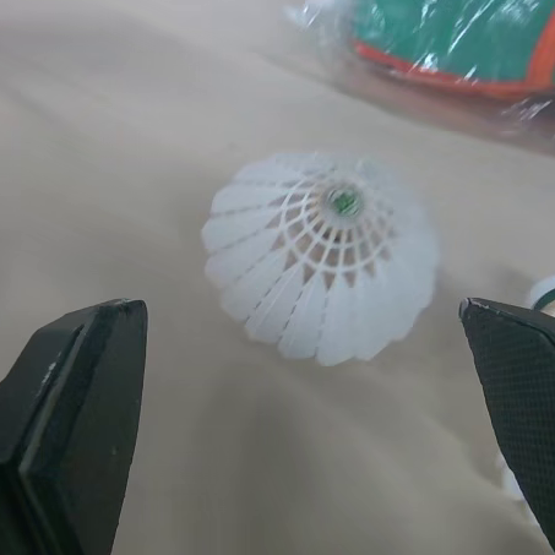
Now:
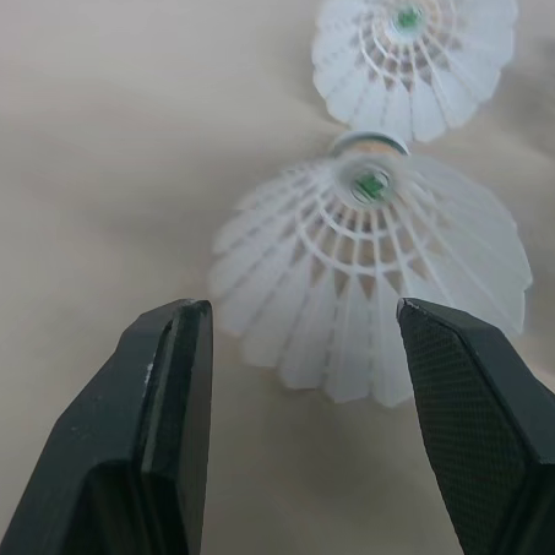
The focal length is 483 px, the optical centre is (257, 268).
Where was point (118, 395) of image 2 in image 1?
on the gripper
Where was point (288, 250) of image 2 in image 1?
moved
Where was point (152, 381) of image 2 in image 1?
on the gripper
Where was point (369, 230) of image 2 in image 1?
moved
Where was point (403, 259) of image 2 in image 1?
moved
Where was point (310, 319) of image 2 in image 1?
moved
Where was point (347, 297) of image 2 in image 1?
moved
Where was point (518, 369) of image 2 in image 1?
on the gripper
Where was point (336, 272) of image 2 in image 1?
moved
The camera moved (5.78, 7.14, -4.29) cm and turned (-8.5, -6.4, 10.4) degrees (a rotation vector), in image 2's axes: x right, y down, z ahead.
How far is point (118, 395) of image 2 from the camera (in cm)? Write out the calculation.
Same point in image 1: it moves with the camera, so can't triangulate
Depth ≈ 6.4 cm
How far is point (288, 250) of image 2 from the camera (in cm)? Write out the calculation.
Same point in image 1: it moved, so can't triangulate
Depth ≈ 14.5 cm
